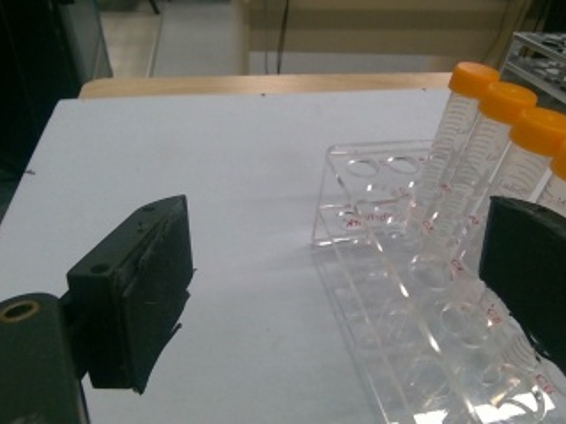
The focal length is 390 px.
### Based on this photo, what's the distance between the point at 411,136 and the point at 18,145?
Options: 51.8 inches | 94.3 inches
51.8 inches

### Say whether the point at 542,370 sits closer to the lens than the point at 18,145 does.
Options: No | Yes
Yes

### Compute the depth of the point at 220,223 in camera coordinates.
Options: 10.3 inches | 5.6 inches
10.3 inches

### How far is the point at 529,136 from the point at 542,370?
Options: 14.6 inches | 3.2 inches | 6.9 inches
3.2 inches

